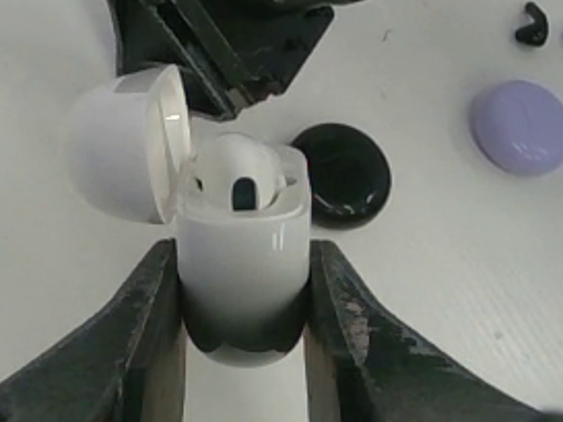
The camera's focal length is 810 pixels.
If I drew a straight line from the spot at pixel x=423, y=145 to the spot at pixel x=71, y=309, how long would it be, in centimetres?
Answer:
I'd say 18.2cm.
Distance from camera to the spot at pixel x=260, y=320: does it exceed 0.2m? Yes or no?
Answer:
No
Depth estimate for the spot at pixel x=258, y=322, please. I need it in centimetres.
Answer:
Around 11.9cm.
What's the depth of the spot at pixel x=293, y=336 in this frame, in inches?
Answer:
I'd estimate 4.9in.
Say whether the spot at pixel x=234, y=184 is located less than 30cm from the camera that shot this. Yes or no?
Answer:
Yes
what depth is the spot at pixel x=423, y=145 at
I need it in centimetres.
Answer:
About 38.7cm from the camera.
